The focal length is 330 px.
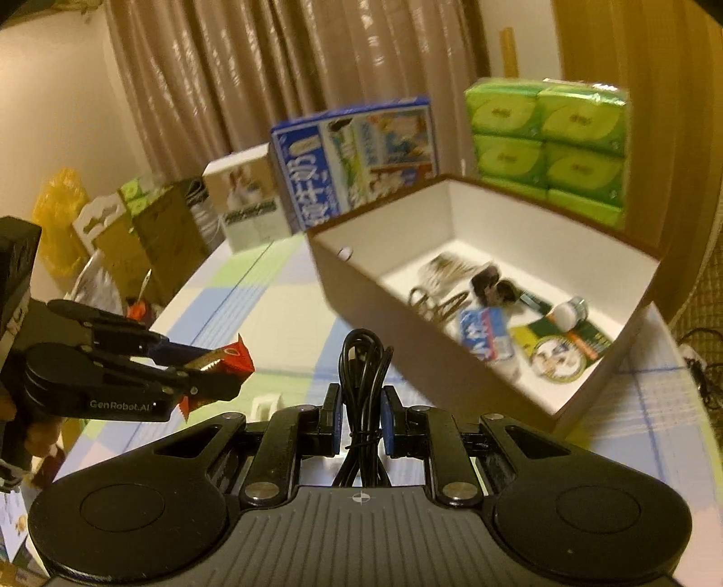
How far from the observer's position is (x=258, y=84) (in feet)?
4.105

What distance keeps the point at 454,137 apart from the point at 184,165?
1472 millimetres

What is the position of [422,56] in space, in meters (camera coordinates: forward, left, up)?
(1.088, -0.263, 1.064)

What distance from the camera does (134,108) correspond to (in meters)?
1.350

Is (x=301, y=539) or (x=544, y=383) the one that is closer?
(x=301, y=539)

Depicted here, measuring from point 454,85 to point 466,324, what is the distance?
1.258m

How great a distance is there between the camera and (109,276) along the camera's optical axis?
100.4 centimetres

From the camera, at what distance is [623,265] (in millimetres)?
288

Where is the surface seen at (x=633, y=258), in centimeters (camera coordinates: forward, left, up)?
(27.2, -29.5, 5.8)

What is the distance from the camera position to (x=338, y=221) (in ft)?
1.367

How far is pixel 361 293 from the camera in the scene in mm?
333

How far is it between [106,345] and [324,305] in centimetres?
32.2

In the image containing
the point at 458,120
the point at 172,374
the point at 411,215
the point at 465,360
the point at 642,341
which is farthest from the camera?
the point at 458,120

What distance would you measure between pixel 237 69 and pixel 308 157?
1.174 meters

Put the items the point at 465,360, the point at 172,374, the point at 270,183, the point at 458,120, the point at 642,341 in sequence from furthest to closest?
the point at 458,120 > the point at 270,183 > the point at 642,341 > the point at 465,360 > the point at 172,374

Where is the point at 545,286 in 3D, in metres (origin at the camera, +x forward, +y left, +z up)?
(0.408, -0.252, 0.034)

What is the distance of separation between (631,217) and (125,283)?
165.8cm

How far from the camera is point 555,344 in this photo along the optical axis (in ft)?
1.091

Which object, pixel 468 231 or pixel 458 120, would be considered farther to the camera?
pixel 458 120

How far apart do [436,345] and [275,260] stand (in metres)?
0.440

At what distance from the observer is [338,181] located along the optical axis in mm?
581

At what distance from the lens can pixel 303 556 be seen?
0.040m

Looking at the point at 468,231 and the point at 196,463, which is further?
the point at 468,231
